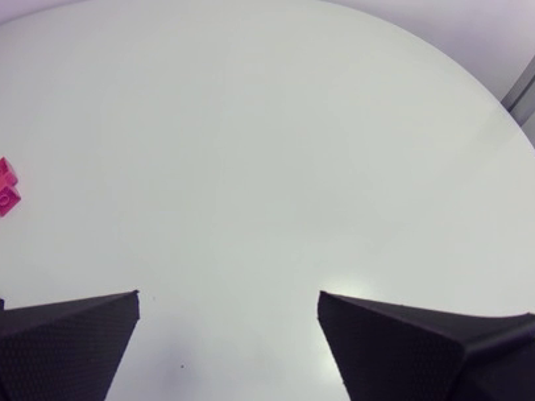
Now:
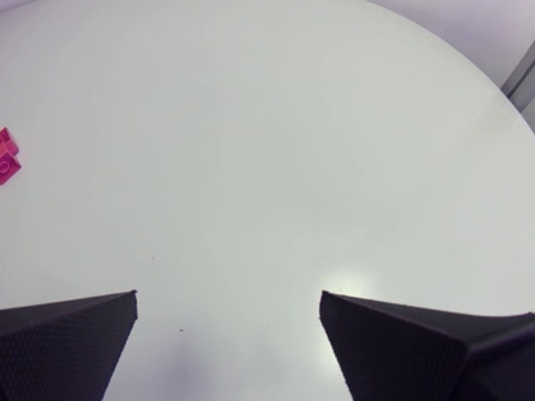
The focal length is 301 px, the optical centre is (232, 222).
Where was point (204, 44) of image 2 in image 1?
[202, 67]
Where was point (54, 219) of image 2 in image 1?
[56, 255]
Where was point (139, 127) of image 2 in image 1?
[136, 160]
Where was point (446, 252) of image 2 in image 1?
[440, 283]
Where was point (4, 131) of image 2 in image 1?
[2, 161]
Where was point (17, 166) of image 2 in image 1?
[17, 198]
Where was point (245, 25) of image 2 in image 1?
[243, 45]
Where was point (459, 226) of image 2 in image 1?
[455, 255]
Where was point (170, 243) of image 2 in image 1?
[170, 282]
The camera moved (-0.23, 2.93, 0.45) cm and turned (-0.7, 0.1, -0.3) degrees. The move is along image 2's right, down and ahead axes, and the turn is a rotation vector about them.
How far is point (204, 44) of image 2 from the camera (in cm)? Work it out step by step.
Same point in image 1: (202, 67)
Lens distortion: too large to triangulate
Depth by eye: about 34.8 cm
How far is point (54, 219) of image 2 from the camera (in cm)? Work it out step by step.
Same point in image 1: (56, 255)
Lens distortion: too large to triangulate
Depth by eye: about 23.8 cm
